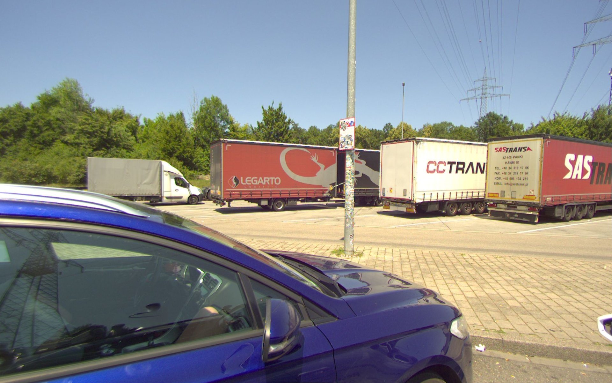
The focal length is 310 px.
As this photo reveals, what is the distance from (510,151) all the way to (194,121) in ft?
120

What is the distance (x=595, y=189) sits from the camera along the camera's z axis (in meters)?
17.4

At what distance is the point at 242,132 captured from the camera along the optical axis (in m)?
42.8

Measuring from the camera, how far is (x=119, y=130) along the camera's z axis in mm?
37247

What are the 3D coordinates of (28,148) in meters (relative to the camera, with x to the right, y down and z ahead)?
(-33.27, -5.14, 37.27)

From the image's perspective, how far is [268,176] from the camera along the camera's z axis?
61.4 feet

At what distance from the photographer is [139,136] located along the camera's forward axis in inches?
1698

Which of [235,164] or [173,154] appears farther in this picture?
[173,154]

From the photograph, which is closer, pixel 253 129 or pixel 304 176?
pixel 304 176

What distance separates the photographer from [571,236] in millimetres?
11040

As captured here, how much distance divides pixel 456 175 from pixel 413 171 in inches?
134

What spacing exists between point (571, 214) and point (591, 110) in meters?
28.4

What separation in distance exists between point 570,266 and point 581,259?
0.91 metres

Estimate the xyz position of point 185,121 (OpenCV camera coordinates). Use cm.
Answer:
(-1776, -1002, 4520)

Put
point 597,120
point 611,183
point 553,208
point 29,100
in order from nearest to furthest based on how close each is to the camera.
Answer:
1. point 553,208
2. point 611,183
3. point 597,120
4. point 29,100

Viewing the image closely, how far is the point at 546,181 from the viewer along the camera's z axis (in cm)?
1472

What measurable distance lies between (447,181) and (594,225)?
6.33m

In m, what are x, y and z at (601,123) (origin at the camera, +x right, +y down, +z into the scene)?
(33.36, -7.61, 35.72)

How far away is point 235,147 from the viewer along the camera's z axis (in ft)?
57.8

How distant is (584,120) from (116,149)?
54.9 metres

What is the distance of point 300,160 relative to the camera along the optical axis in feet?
64.6

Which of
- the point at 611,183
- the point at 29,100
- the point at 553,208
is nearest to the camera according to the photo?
the point at 553,208

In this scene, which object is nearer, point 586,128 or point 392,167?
point 392,167
